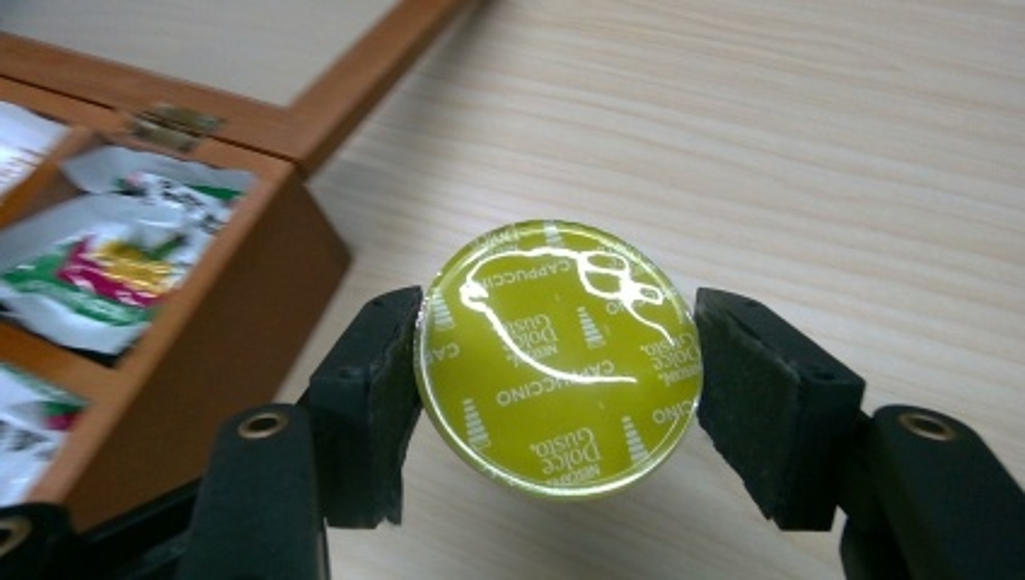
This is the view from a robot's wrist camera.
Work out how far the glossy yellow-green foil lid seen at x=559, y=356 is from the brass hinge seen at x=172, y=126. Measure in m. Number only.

0.134

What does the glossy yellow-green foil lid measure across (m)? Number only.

0.046

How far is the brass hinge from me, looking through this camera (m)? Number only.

0.147

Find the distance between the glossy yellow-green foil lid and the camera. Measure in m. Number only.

0.082

